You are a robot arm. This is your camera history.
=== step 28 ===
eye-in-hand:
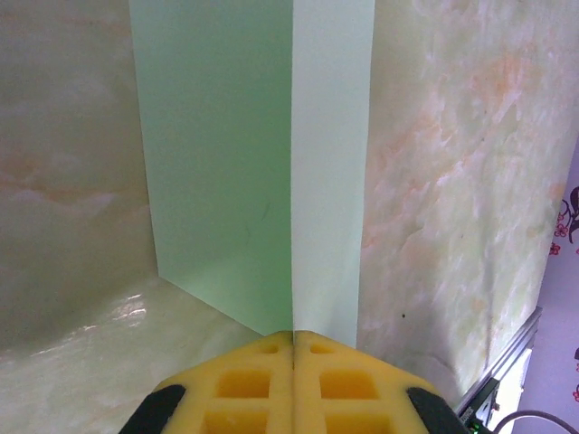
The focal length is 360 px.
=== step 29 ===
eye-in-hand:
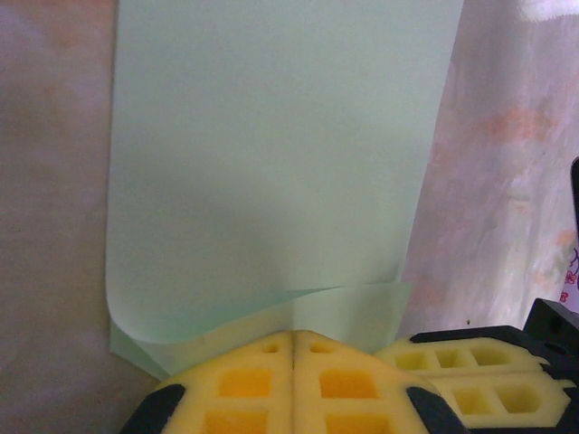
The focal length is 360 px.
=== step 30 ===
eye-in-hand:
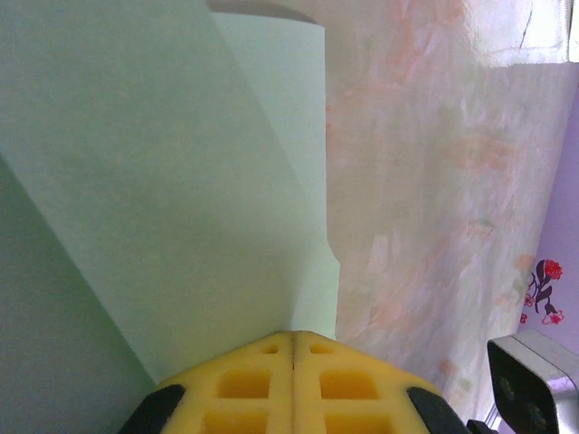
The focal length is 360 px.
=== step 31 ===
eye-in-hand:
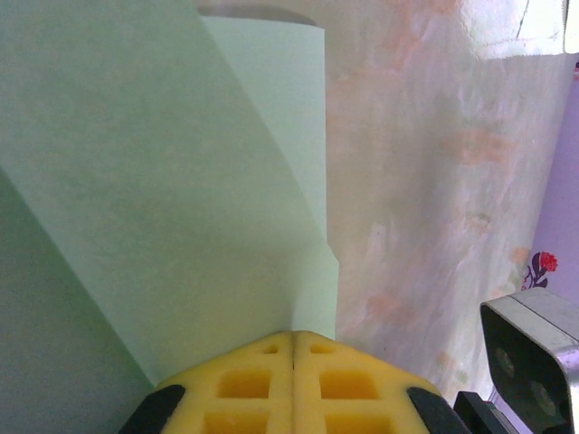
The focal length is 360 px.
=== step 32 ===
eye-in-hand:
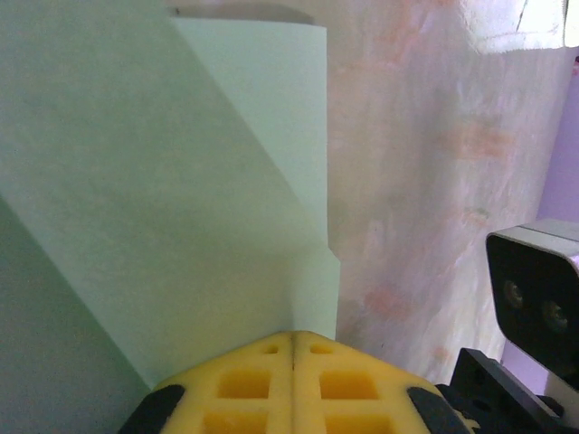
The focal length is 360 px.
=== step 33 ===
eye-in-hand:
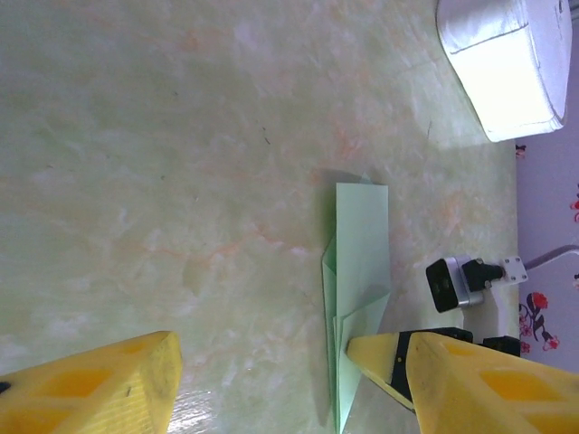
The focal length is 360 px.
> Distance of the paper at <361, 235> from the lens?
~11.5 inches
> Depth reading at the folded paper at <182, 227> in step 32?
~2.6 inches
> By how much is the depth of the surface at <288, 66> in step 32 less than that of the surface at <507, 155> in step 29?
4.6 inches
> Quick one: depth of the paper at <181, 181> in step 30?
~2.5 inches
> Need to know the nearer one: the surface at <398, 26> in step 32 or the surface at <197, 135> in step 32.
the surface at <197, 135> in step 32
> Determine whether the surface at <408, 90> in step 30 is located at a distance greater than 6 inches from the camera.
no
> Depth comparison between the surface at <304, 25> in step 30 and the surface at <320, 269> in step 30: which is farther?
the surface at <320, 269> in step 30
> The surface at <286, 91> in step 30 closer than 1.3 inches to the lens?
no
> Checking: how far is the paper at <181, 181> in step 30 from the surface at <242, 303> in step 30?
~1.3 inches
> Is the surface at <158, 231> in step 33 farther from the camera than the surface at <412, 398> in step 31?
yes
